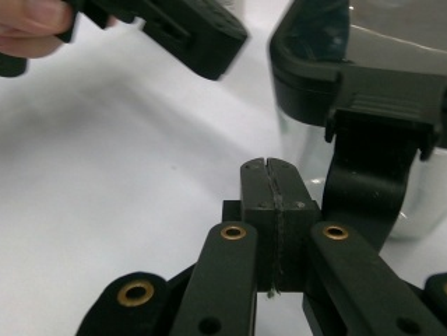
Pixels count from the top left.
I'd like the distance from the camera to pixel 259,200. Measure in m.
Maybe 0.079m.
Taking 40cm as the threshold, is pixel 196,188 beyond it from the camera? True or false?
false
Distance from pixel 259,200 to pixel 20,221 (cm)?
About 17.3cm.
